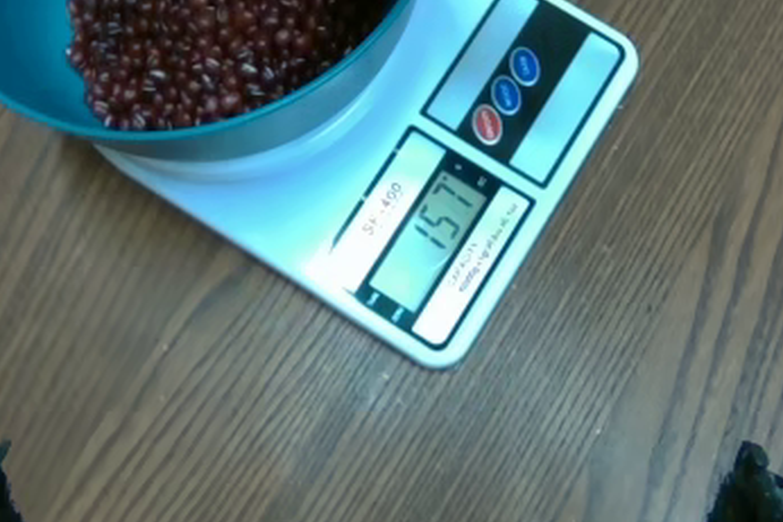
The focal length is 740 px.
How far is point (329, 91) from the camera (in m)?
0.212
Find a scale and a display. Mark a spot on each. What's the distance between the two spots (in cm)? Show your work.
Scale: at (390, 209), depth ≈ 27.7 cm
Display: at (446, 213), depth ≈ 27.6 cm
Gap in the image plane ≈ 2.1 cm
Depth gap = 27.7 − 27.6 = 0.1 cm
Straight-line distance = √(gap in the image plane² + depth gap²) = √(2.1² + 0.1²) = 2.1 cm
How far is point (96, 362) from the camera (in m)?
0.291
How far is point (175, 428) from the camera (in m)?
0.281
